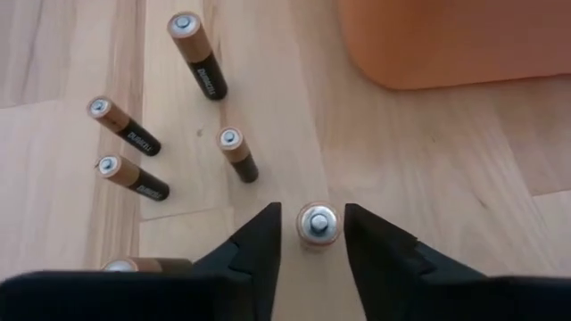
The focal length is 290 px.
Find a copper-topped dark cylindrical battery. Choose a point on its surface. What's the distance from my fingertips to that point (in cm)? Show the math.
Where the fingertips would meet: at (314, 212), depth ≈ 10.9 cm
Copper-topped dark cylindrical battery: at (187, 31), depth ≈ 11.4 cm
Ahead = object depth − fingertip depth = 11.4 − 10.9 = 0.5 cm
Right of the fingertips ≈ -5.0 cm
Down from the fingertips ≈ -7.1 cm
Total distance = √(ahead² + right² + down²) = √(0.5² + (-5.0)² + (-7.1)²) = 8.7 cm
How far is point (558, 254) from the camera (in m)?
0.122
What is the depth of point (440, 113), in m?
0.148
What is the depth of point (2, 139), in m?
0.157
